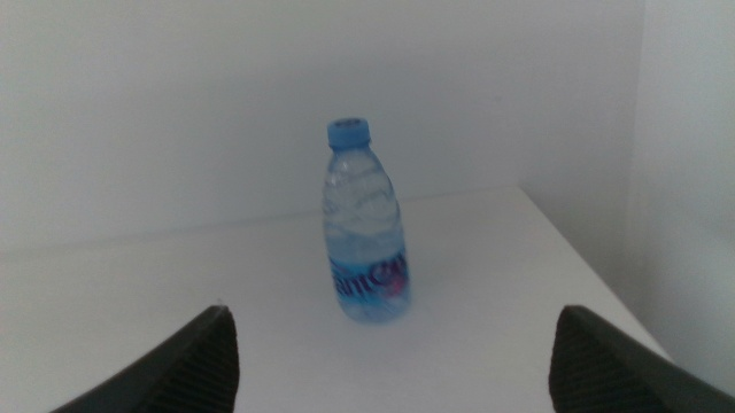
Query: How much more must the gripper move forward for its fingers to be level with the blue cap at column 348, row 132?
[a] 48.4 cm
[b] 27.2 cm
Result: b
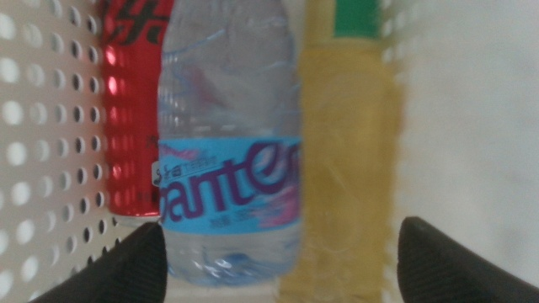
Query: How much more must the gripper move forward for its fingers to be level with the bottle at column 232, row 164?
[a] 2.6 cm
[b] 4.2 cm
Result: b
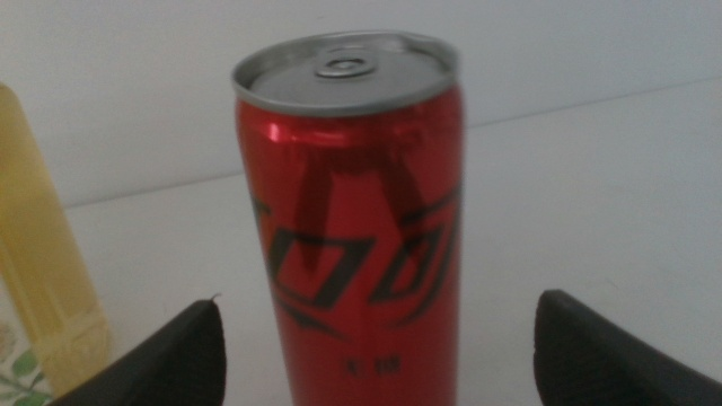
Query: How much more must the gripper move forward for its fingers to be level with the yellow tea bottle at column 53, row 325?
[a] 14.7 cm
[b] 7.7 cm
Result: b
